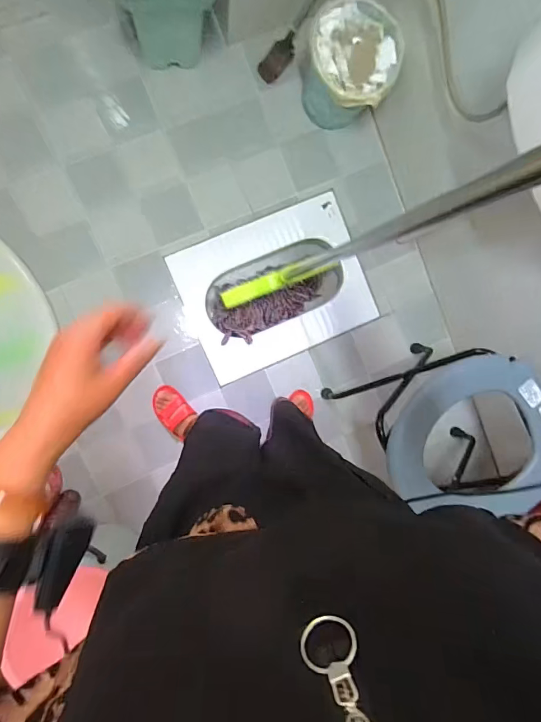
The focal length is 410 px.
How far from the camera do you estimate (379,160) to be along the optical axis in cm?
133.0

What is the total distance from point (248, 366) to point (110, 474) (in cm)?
55.4

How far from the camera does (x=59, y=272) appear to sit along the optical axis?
3.767ft

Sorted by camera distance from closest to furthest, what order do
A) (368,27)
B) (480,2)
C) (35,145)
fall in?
(480,2) → (368,27) → (35,145)

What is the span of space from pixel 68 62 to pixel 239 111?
48.8 cm

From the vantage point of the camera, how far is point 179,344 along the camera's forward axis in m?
1.267

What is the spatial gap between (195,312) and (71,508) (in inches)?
26.92

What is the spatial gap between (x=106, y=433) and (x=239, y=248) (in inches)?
27.96

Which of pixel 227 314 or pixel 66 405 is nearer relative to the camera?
pixel 66 405

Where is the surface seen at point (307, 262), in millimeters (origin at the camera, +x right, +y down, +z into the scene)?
(117, -316, 1336)

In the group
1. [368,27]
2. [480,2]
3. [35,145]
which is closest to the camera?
[480,2]

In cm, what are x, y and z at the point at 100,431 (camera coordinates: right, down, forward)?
(-52.2, 21.5, 124.8)

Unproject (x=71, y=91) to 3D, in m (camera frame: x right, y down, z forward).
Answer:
(-0.573, -0.775, 1.193)

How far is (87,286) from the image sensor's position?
1.178 meters

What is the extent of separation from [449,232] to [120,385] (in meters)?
1.177

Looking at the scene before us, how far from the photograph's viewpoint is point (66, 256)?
3.771 feet

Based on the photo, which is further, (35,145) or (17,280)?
(35,145)

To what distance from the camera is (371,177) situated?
132.9cm

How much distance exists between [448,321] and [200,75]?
3.473ft

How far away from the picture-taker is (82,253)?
1.167 metres

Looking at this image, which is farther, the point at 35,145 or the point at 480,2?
the point at 35,145

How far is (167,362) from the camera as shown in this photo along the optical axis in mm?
1265

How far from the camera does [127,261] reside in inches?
47.74
